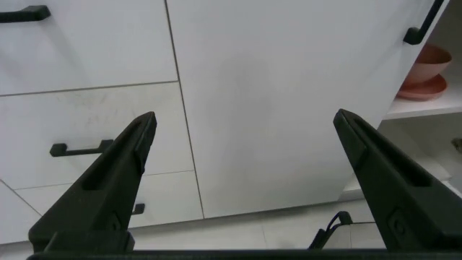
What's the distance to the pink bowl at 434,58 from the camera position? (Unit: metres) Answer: 0.561 m
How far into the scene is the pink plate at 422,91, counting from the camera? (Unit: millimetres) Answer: 522 mm
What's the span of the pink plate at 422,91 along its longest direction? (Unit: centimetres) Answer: 11.4 cm
